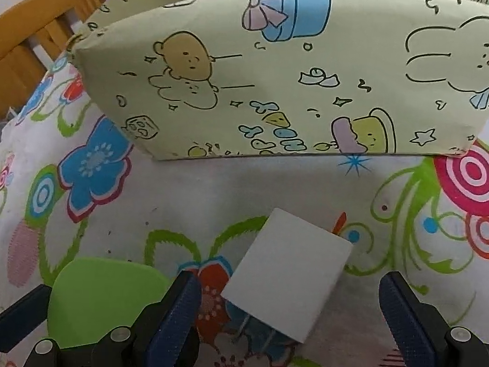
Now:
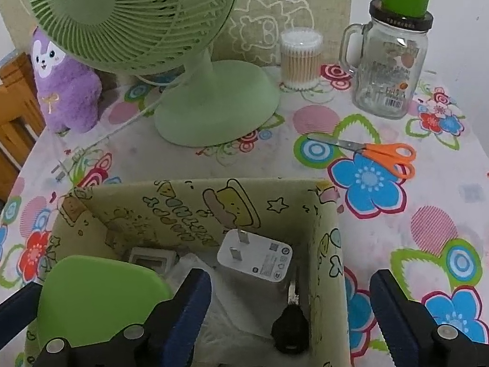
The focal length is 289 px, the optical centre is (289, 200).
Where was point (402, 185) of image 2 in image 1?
hidden
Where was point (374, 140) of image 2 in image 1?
out of view
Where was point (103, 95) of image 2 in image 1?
out of view
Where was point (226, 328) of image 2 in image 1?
hidden
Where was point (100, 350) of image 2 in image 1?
on the gripper
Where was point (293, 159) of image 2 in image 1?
out of view
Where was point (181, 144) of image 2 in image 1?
out of view
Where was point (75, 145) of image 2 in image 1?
hidden
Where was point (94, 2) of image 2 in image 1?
out of view
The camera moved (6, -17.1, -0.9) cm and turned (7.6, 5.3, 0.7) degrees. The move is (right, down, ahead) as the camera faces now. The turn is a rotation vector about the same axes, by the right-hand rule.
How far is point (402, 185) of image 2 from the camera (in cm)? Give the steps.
Same point in image 1: hidden, so can't triangulate
Estimated depth ≈ 28.8 cm
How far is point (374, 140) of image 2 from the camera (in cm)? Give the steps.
Same point in image 1: out of view, so can't triangulate
Estimated depth ≈ 32.6 cm
